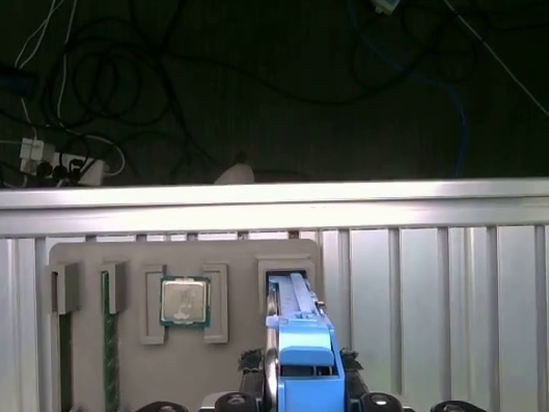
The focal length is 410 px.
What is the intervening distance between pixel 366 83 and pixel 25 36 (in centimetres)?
96.0

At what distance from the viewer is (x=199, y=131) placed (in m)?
1.136

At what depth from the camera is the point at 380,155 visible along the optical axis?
1154 mm

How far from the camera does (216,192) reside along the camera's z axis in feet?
1.054

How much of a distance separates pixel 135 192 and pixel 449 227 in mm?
249

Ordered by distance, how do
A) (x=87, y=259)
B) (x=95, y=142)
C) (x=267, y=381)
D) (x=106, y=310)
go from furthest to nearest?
1. (x=95, y=142)
2. (x=87, y=259)
3. (x=106, y=310)
4. (x=267, y=381)

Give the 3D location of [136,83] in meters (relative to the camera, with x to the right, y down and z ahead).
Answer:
(-0.380, -0.337, 1.136)

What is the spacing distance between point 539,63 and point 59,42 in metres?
1.355

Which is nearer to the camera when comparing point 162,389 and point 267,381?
point 267,381

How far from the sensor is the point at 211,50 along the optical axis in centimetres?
113.6

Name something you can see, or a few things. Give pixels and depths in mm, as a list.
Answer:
- grey holder (132, 261): 309 mm
- counter (464, 303): 323 mm
- blue-railed disk (301, 325): 151 mm

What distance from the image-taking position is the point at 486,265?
1.064ft

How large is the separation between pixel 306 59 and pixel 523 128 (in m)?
0.650

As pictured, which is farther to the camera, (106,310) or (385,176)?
(385,176)

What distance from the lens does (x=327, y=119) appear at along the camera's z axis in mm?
1146

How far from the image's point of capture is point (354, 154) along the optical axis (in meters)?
1.150

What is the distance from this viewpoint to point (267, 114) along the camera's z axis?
44.90 inches

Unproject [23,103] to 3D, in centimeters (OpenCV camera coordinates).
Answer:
(-69.7, -28.5, 113.9)
